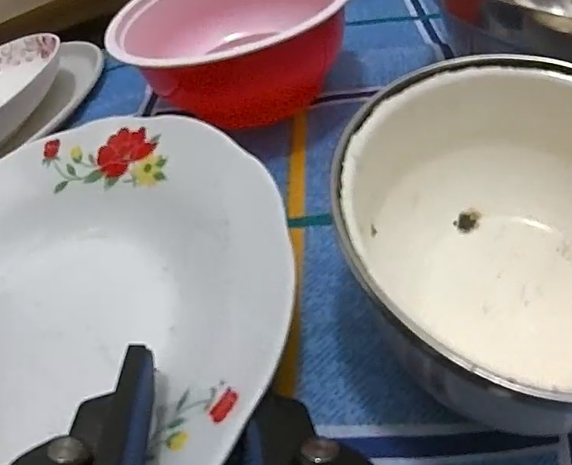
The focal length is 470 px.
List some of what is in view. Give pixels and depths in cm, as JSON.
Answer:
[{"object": "white enamel bowl", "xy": [540, 247], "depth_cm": 13.9}, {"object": "steel bowl", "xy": [556, 1], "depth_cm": 18.6}]

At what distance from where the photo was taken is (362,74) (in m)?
0.225

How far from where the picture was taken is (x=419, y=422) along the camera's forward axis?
11.2 centimetres

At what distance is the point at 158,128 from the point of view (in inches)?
6.71

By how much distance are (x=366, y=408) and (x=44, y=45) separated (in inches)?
12.85

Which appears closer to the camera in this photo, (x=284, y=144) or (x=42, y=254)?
(x=42, y=254)

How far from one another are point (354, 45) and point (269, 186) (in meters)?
0.150

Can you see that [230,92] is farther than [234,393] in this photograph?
Yes

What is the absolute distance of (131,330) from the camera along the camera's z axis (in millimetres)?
141

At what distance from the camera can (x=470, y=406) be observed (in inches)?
3.40

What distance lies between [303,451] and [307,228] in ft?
0.309

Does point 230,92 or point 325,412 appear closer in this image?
point 325,412

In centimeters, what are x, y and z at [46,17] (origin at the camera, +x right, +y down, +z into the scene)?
(-19.4, -18.7, 33.2)

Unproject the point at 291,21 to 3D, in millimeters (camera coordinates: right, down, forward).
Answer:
(7, -114, 237)

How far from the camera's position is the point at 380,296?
86 millimetres

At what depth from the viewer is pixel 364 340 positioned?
0.428ft

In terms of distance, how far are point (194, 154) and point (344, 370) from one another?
8.7cm

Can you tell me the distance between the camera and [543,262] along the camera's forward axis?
136 millimetres
